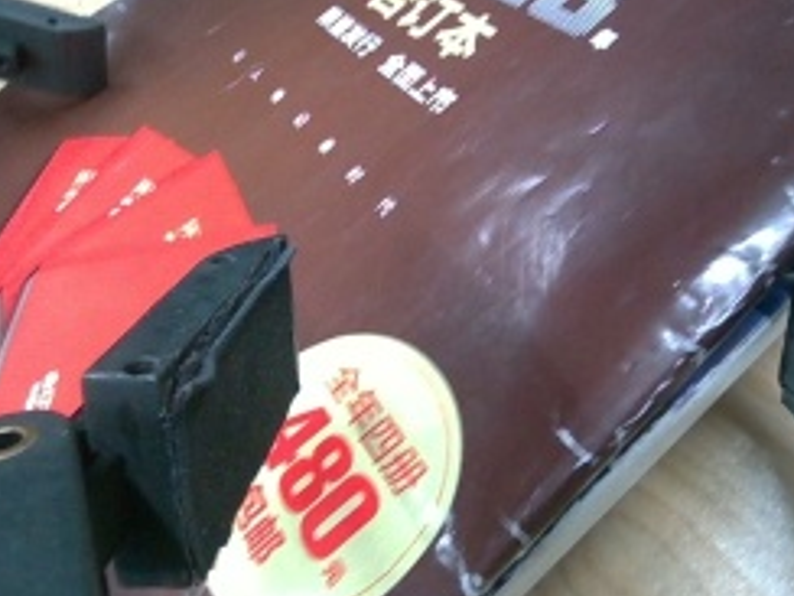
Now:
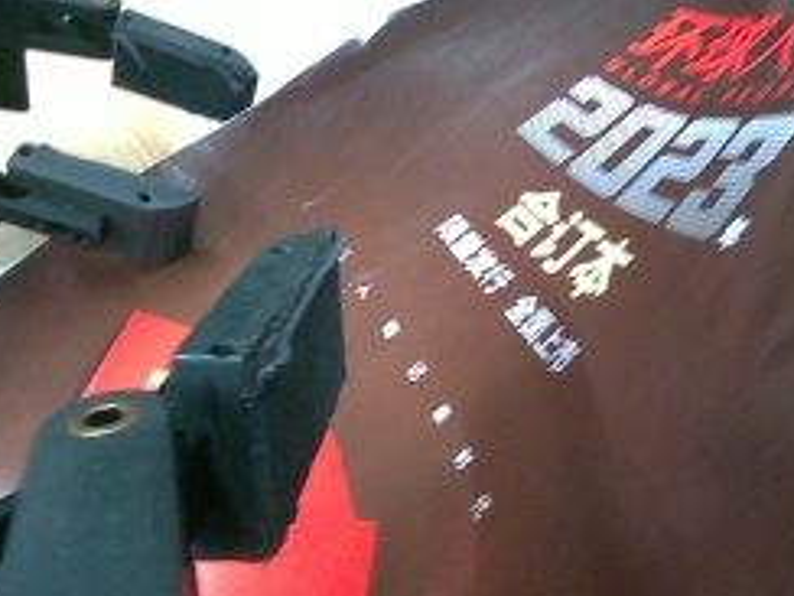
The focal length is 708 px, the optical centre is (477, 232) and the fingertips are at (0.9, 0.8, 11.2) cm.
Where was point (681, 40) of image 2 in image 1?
out of view
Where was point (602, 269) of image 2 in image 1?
[467, 36]
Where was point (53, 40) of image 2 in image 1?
out of view
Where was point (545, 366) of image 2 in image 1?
[423, 108]
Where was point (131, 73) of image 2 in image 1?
out of view
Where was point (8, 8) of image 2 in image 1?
out of view
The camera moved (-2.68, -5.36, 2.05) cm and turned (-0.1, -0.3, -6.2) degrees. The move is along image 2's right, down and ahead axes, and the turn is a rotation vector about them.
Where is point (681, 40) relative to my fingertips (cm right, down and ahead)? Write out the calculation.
Same point in image 1: out of view, so can't triangulate
Depth ~ 16.3 cm
Right of the camera = (x - centre x) * depth / focal length = (681 - 477) * 16.3 / 708 = 4.7 cm
Down from the camera = (y - centre y) * depth / focal length = (40 - 232) * 16.3 / 708 = -4.4 cm
Offset = (right, down, depth) - fingertips = (4.7, -4.4, 16.3) - (0.9, 0.8, 11.2) = (3.8, -5.2, 5.1) cm
Between the fingers? no
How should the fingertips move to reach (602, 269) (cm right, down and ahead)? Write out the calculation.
Same point in image 1: (467, 36)
Lens distortion: small
Corrected for the turn = (467, 36) rotated by (0.1, 0.3, 6.2) degrees = (492, 35)
Parallax in y = 35 - 269 = -234 px
Pixels from centre = 35 - 232 = -197 px
Depth = (focal length * move down - pixels from centre * move ahead) / parallax = (708 * (-5.36) - (-197) * 2.05) / (-234) = (-3794.88 - (-403.85)) / (-234) = -3391.03 / (-234) = 14.5 cm
Right of the camera = (x - centre x) * depth / focal length = (602 - 477) * 14.5 / 708 = 2.6 cm
Down from the camera = (y - centre y) * depth / focal length = (269 - 232) * 14.5 / 708 = 0.8 cm
Offset = (right, down, depth) - fingertips = (2.6, 0.8, 14.5) - (0.9, 0.8, 11.2) = (1.7, 0.0, 3.3) cm
Between the fingers? no
